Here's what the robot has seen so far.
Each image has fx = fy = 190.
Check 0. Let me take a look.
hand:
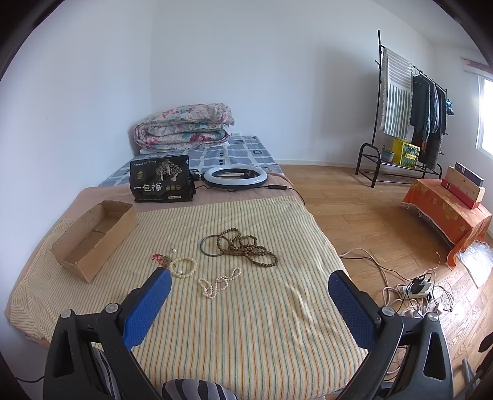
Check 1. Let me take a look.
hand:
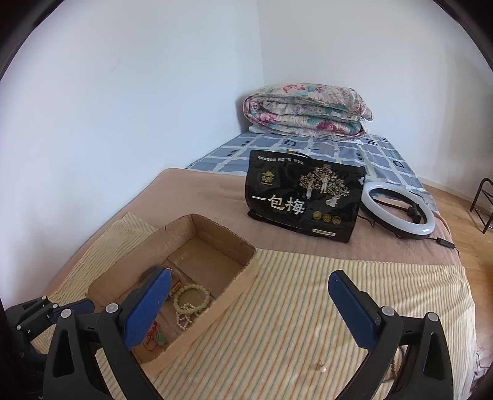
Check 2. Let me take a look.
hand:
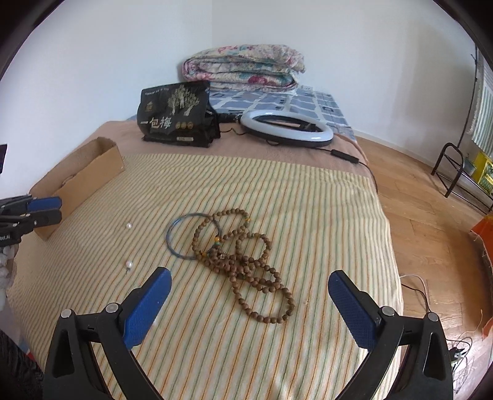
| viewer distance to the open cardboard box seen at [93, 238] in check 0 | 41.9 centimetres |
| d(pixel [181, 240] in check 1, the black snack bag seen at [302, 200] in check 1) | 25.1 centimetres |
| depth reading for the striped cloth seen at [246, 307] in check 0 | 30.2 centimetres |
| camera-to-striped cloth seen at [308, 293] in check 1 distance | 26.8 centimetres |
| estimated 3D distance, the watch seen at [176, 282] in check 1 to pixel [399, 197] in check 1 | 62.7 centimetres |
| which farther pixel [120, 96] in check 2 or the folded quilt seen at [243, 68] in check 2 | the folded quilt seen at [243, 68] in check 2 |
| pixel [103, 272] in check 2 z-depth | 18.4 centimetres |
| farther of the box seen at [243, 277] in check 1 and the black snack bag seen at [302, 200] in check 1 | the black snack bag |
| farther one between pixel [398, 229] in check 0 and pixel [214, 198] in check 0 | pixel [398, 229] in check 0 |
